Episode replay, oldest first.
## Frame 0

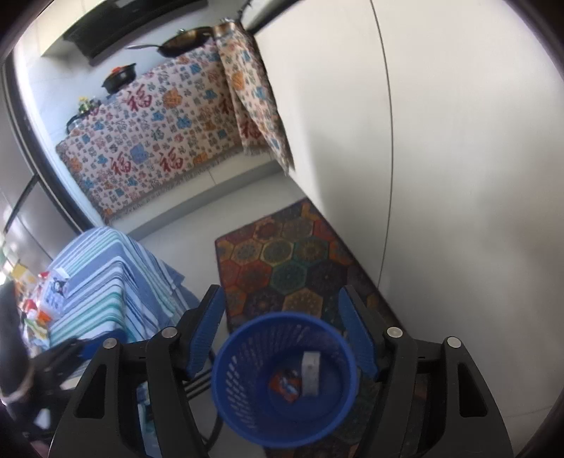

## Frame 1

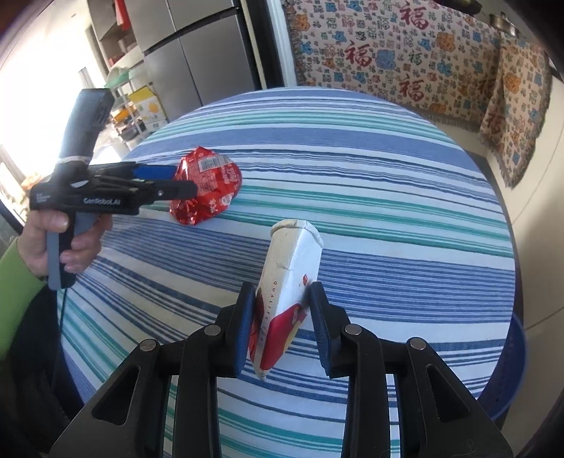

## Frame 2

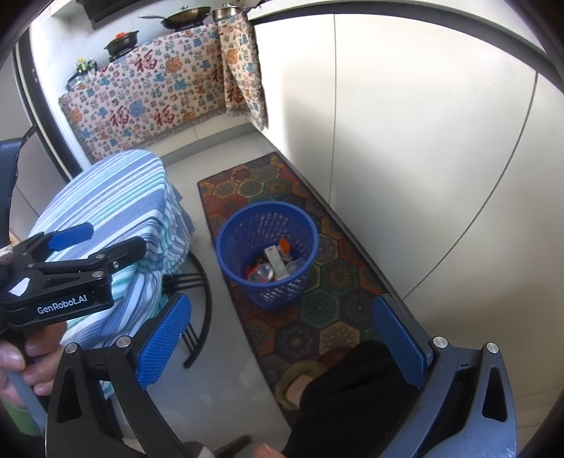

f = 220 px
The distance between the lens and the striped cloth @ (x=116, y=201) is 34.9 centimeters.
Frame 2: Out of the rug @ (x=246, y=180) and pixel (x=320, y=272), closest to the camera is pixel (x=320, y=272).
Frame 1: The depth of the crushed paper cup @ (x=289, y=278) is 10.4 centimeters.
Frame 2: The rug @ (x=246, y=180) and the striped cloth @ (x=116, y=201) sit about 70.2 centimeters from each other.
